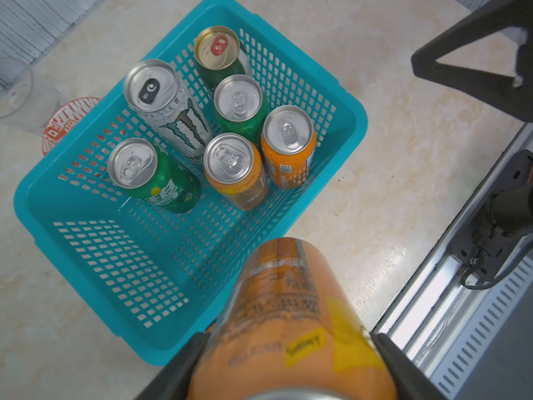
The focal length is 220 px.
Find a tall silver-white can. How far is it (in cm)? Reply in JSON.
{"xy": [169, 110], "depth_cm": 22.0}
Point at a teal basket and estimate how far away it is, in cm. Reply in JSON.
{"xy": [24, 194], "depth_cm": 24.8}
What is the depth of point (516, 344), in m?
0.31
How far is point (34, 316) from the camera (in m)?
0.33
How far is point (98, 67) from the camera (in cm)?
38.8
